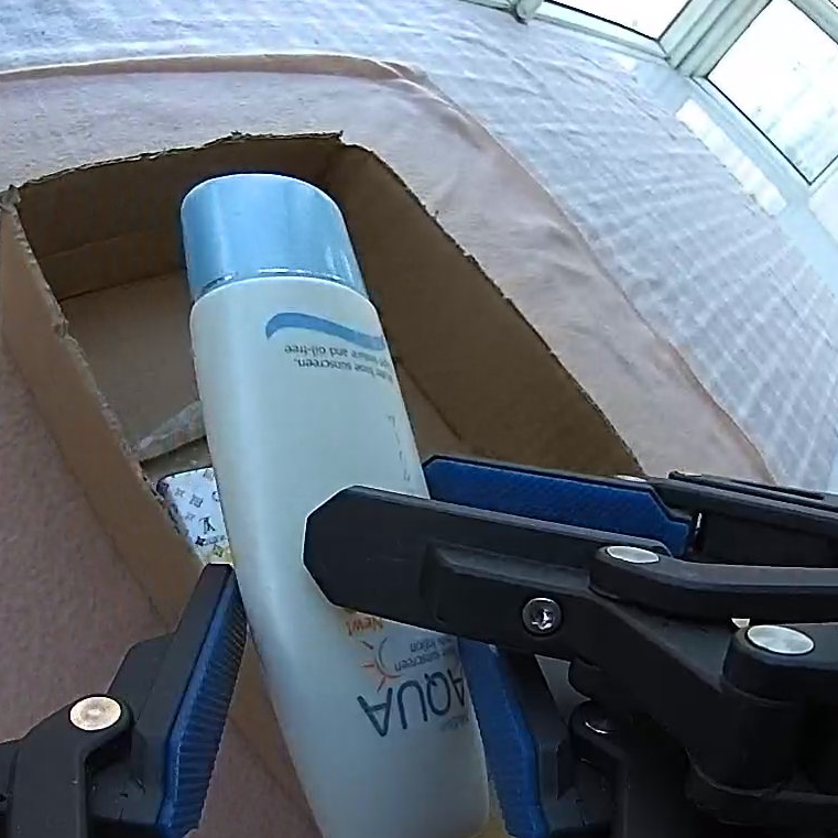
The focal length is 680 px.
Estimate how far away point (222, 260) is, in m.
0.127
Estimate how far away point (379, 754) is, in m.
0.103
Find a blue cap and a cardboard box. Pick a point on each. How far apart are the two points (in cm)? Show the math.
Blue cap: at (247, 228), depth ≈ 13.0 cm
Cardboard box: at (87, 278), depth ≈ 25.2 cm
Gap in the image plane ≈ 8.6 cm
Depth gap = 25.2 - 13.0 = 12.2 cm
Total distance = √(gap in the image plane² + depth gap²) = √(8.6² + 12.2²) = 14.9 cm
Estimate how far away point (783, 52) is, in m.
1.162
